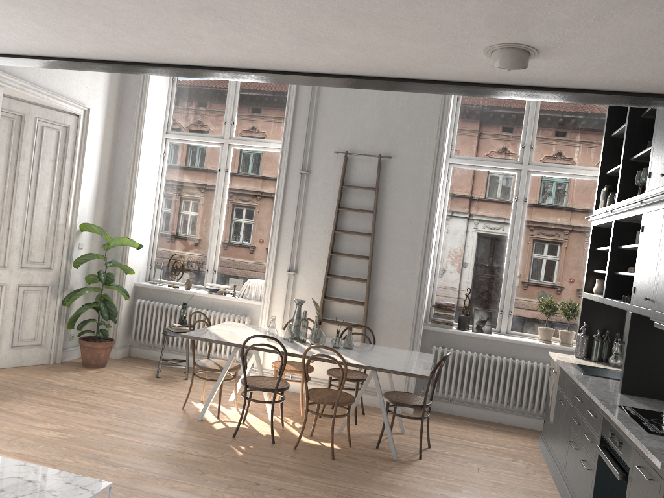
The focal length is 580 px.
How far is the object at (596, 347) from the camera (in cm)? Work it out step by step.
Edge pixels: (599, 330), (595, 362)
Actual size ≈ 30.3 cm
Size in pixels = √((599 - 595)² + (362 - 330)²) = 32 px
Distance from the camera = focal length × actual size / size in pixels = 580 × 30.3 / 32 = 549.2 cm
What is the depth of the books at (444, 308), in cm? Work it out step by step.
Edge pixels: (433, 307), (455, 309)
Actual size ≈ 25.6 cm
Size in pixels = √((455 - 433)² + (309 - 307)²) = 22 px
Distance from the camera = focal length × actual size / size in pixels = 580 × 25.6 / 22 = 674.9 cm
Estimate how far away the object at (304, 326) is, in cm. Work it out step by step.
Edge pixels: (306, 310), (302, 343)
Actual size ≈ 31.1 cm
Size in pixels = √((306 - 302)² + (343 - 310)²) = 33 px
Distance from the camera = focal length × actual size / size in pixels = 580 × 31.1 / 33 = 546.6 cm
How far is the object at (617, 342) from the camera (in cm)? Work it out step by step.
Edge pixels: (619, 333), (614, 354)
Actual size ≈ 20.5 cm
Size in pixels = √((619 - 614)² + (354 - 333)²) = 22 px
Distance from the camera = focal length × actual size / size in pixels = 580 × 20.5 / 22 = 540.5 cm
